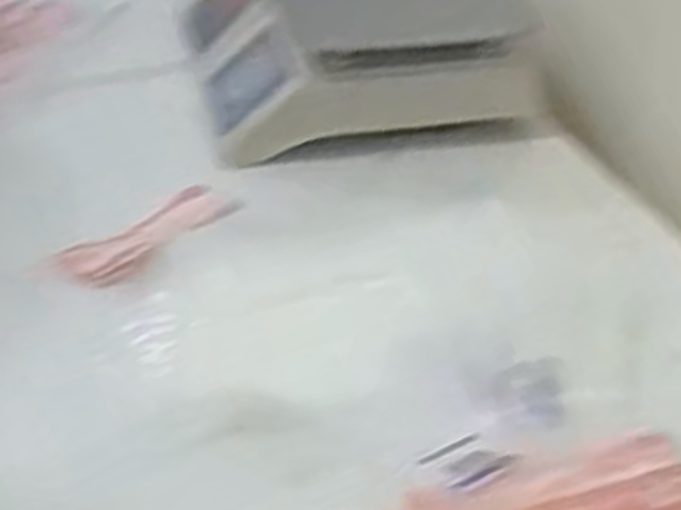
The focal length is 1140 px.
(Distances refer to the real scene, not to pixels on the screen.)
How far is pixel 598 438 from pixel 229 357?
0.969ft

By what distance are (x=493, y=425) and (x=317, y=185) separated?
0.377m

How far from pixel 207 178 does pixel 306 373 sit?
292mm

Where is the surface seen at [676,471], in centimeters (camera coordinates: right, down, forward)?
(22.5, 14.5, 74.7)

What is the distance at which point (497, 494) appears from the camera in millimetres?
733

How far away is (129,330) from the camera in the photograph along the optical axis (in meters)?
0.924

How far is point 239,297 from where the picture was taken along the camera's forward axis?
950 millimetres

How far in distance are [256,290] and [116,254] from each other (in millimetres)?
123

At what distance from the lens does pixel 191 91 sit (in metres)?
1.211

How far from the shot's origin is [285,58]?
1.147 meters

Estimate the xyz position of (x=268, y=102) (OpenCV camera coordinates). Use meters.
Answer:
(-0.068, -0.146, 1.129)

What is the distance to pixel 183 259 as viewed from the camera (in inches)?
38.70

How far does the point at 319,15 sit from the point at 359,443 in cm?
52.3

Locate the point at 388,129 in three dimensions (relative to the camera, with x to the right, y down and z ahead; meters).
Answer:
(0.049, -0.121, 1.139)

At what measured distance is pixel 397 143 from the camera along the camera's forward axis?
44.56 inches

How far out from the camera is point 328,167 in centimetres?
111.8

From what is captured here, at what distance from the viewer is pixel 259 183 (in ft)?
3.604

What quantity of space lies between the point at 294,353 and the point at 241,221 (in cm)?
17.4
